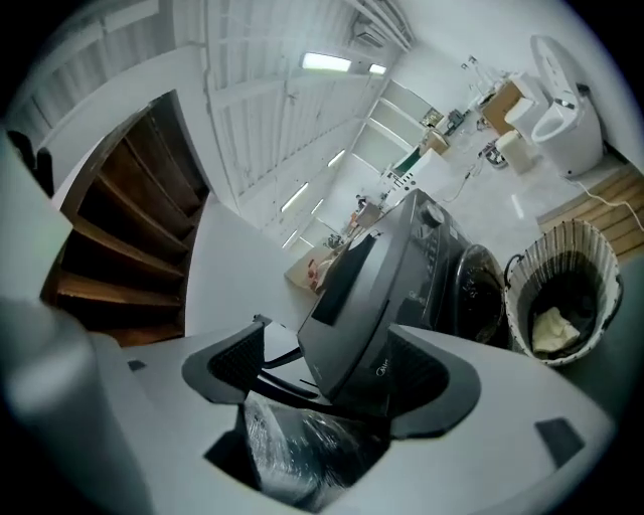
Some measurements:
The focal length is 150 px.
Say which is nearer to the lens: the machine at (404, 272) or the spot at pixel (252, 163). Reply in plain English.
Between the machine at (404, 272) and the spot at pixel (252, 163), the lens is nearest to the machine at (404, 272).
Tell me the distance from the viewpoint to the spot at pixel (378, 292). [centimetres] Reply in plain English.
The spot at pixel (378, 292) appears at a camera distance of 29.4 centimeters.
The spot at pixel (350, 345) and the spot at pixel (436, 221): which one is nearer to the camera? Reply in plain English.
Of the spot at pixel (350, 345) and the spot at pixel (436, 221), the shallower in depth is the spot at pixel (350, 345).
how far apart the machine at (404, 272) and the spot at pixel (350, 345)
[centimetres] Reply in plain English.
As the crow flies, the machine at (404, 272) to the spot at pixel (350, 345) is 17.3 centimeters.
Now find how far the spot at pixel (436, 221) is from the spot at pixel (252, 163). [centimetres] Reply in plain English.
Straight-line distance, the spot at pixel (252, 163) to the spot at pixel (436, 221): 260.0 centimeters.
